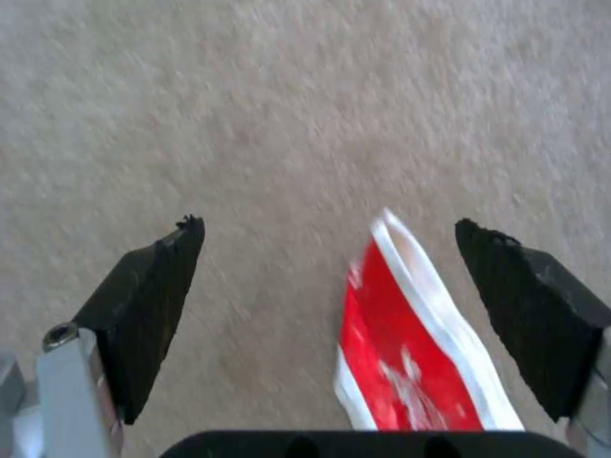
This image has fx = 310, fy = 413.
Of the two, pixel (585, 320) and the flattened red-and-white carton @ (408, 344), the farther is the flattened red-and-white carton @ (408, 344).
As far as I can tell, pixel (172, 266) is 10 cm from the camera.
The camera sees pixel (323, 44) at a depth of 25 cm.
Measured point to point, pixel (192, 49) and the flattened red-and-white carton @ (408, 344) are 22 cm apart.
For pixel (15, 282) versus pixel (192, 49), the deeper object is pixel (192, 49).
